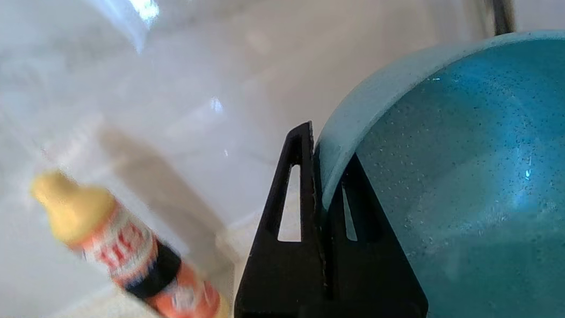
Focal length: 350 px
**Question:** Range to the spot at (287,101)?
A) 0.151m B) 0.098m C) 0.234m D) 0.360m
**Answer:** D) 0.360m

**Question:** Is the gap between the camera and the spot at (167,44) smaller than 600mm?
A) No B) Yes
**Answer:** B) Yes

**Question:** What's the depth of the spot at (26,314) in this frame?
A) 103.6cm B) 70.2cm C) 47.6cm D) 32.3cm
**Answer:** C) 47.6cm

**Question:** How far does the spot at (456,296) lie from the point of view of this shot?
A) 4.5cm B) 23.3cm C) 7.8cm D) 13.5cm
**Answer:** D) 13.5cm

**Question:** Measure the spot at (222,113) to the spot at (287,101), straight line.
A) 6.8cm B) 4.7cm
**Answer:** A) 6.8cm

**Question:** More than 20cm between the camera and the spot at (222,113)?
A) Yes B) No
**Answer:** A) Yes

